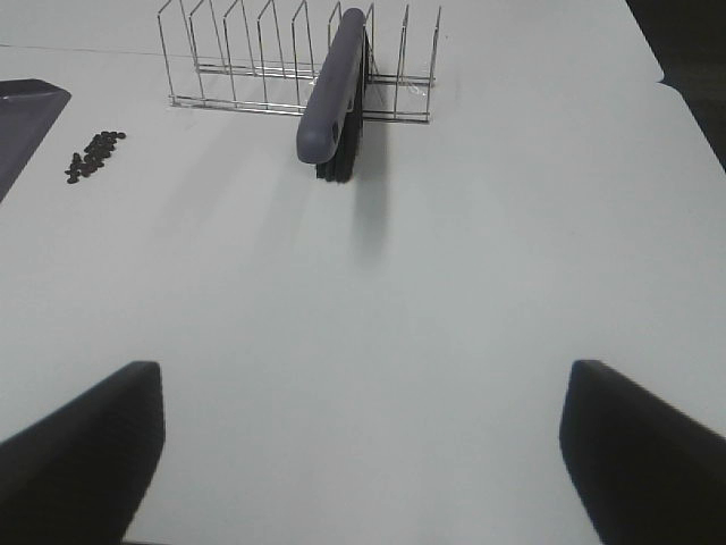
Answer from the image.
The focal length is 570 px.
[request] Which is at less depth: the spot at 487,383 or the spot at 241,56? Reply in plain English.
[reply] Depth-wise, of the spot at 487,383 and the spot at 241,56, the nearer is the spot at 487,383.
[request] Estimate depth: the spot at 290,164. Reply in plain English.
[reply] From where the picture was taken, the spot at 290,164 is about 58.6 centimeters away.
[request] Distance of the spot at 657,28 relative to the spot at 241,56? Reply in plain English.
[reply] The actual distance between the spot at 241,56 and the spot at 657,28 is close to 238.2 centimeters.
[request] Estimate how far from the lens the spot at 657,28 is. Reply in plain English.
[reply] The picture puts the spot at 657,28 at a depth of 249.3 centimeters.
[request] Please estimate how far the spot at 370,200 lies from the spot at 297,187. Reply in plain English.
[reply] The vector from the spot at 370,200 to the spot at 297,187 has a length of 7.4 centimeters.
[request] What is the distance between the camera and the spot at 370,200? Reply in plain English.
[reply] The camera sees the spot at 370,200 at a depth of 54.8 centimeters.
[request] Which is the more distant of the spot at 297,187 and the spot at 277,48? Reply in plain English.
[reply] Of the spot at 297,187 and the spot at 277,48, the more distant from the viewpoint is the spot at 277,48.
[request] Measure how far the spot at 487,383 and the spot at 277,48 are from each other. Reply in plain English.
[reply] Between the spot at 487,383 and the spot at 277,48, the distance is 53.4 centimeters.
